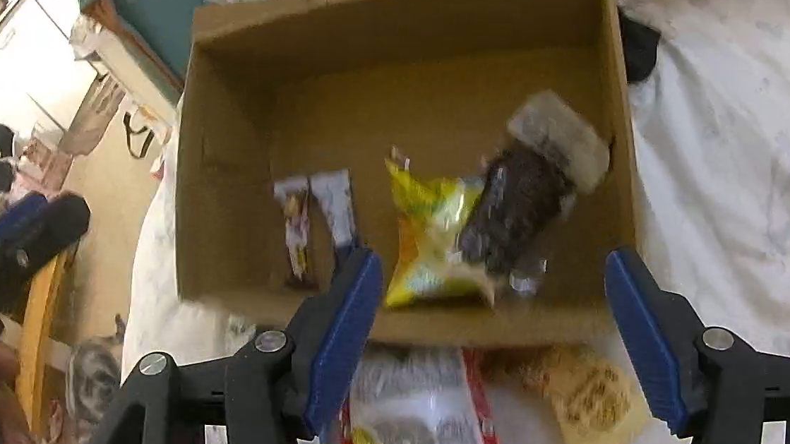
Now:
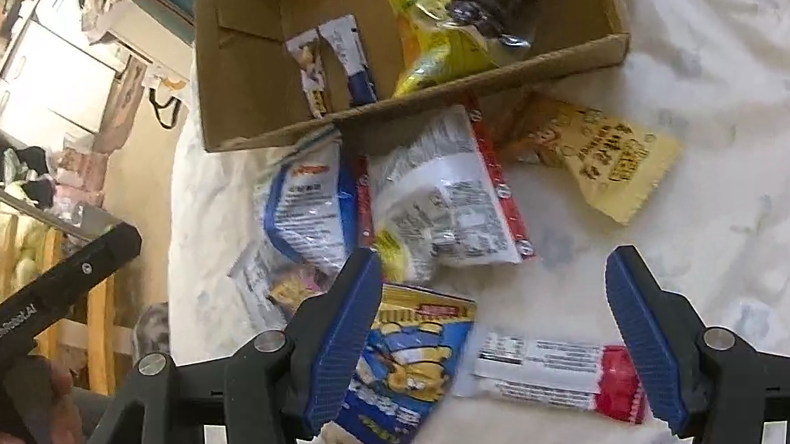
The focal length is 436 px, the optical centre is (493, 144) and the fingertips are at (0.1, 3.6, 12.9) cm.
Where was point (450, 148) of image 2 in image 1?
[440, 380]
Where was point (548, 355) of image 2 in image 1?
out of view
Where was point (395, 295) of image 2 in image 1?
out of view
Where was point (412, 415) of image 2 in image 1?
out of view
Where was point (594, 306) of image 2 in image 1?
out of view
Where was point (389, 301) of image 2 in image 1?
out of view
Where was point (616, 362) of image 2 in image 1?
out of view
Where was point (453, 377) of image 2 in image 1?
out of view
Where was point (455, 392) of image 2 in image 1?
out of view
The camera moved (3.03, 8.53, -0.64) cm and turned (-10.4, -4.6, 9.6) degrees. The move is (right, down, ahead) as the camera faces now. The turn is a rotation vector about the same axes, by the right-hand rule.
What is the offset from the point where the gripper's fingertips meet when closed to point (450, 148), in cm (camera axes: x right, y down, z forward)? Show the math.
Same point in image 1: (440, 380)
Lens distortion: too large to triangulate
Depth by eye: about 22.9 cm
Right of the camera = (x - centre x) * depth / focal length = (450 - 493) * 22.9 / 436 = -2.3 cm
Down from the camera = (y - centre y) * depth / focal length = (148 - 144) * 22.9 / 436 = 0.2 cm
From the fingertips = (right, down, depth) - fingertips = (-2.3, 0.2, 22.9) - (0.1, 3.6, 12.9) = (-2.4, -3.4, 10.0) cm
Would the fingertips close on that exact spot? no
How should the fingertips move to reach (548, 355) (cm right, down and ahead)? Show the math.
Same point in image 1: out of view, so can't triangulate
Depth by eye: about 20.4 cm
Right of the camera: about 2.8 cm
Down from the camera: about 10.8 cm
From the fingertips = (right, down, depth) - fingertips = (2.8, 10.8, 20.4) - (0.1, 3.6, 12.9) = (2.7, 7.2, 7.5) cm
Would the fingertips close on that exact spot? no
